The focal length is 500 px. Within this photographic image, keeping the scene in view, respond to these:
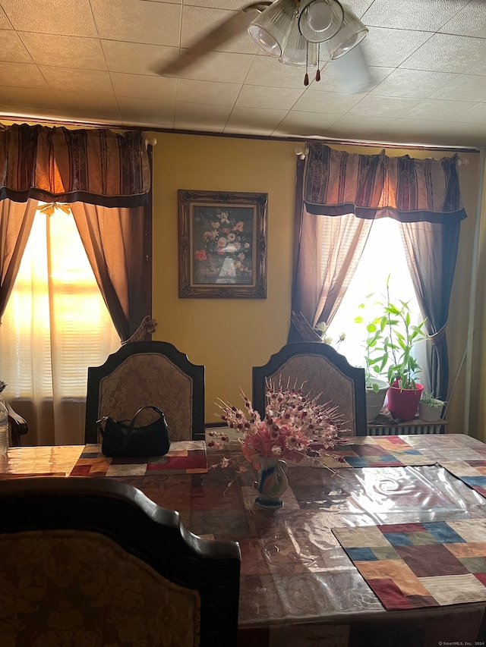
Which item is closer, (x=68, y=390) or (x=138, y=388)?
(x=138, y=388)

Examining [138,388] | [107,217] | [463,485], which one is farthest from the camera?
[107,217]

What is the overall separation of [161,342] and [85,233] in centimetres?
129

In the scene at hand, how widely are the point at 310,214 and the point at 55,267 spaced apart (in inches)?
68.0

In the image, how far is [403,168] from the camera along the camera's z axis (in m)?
3.38

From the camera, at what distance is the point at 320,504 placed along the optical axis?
1.48m

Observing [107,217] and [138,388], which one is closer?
[138,388]

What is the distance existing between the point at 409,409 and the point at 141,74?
2.63m

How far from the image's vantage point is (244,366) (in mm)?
3428

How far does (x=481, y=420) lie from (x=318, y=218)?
6.05 ft

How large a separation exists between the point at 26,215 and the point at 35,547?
282 centimetres

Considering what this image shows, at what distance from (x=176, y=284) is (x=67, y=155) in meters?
1.03

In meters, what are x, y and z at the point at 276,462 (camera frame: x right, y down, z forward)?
(0.10, 0.41, 1.45)

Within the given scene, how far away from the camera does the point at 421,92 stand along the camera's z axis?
98.9 inches

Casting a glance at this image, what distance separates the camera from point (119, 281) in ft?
10.6

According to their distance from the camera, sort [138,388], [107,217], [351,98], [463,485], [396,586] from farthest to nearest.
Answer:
1. [107,217]
2. [351,98]
3. [138,388]
4. [463,485]
5. [396,586]

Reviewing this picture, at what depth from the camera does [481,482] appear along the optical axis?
1649 millimetres

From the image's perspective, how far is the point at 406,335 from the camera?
3.53 metres

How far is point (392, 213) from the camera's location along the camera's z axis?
3383 millimetres

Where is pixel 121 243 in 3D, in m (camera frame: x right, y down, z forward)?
(-0.78, -0.52, 3.21)

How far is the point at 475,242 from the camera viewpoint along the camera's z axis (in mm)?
3574

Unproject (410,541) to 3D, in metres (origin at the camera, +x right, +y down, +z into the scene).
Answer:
(0.43, 0.56, 1.28)

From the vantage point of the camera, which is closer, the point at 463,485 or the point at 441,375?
the point at 463,485
